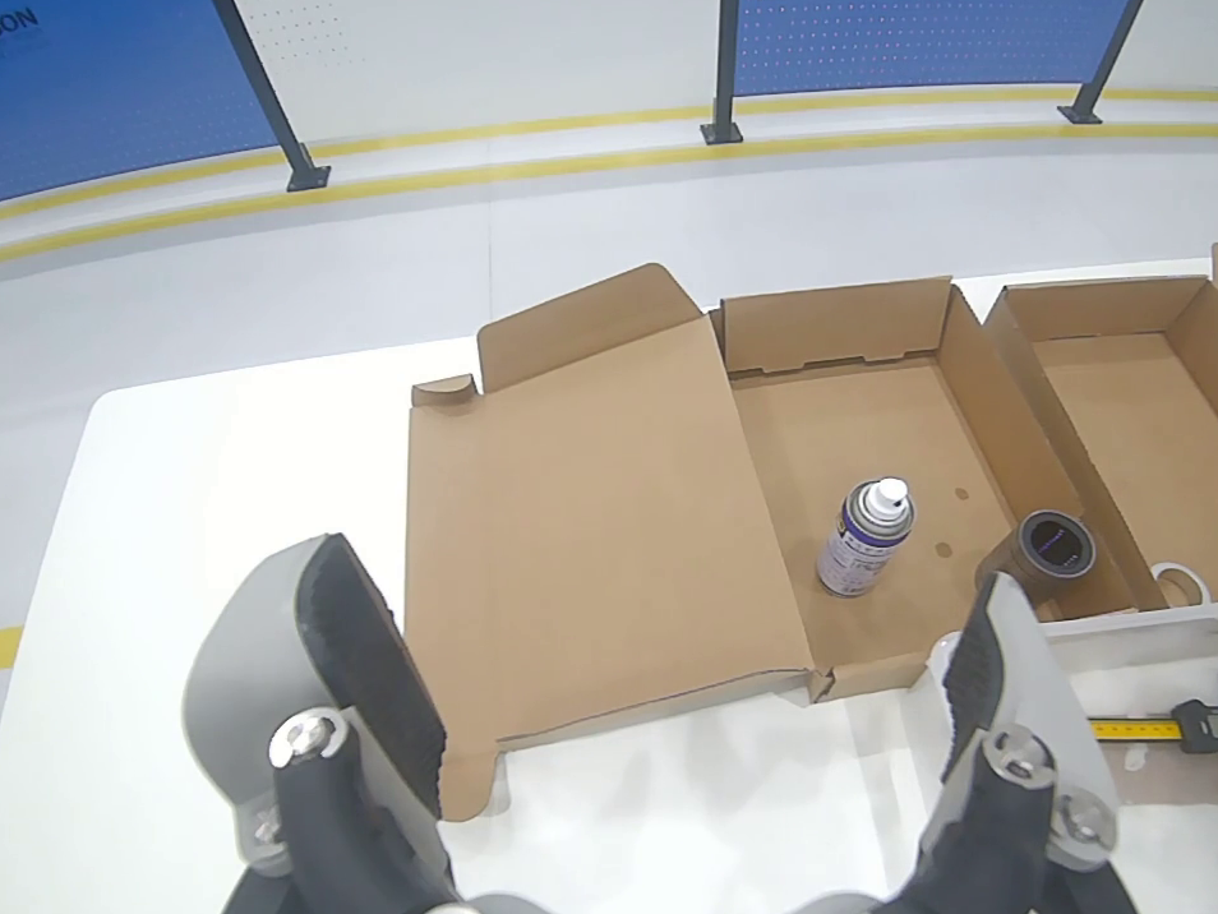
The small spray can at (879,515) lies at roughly 36.6 centimetres from the camera.
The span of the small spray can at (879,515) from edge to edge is 4.0 centimetres.
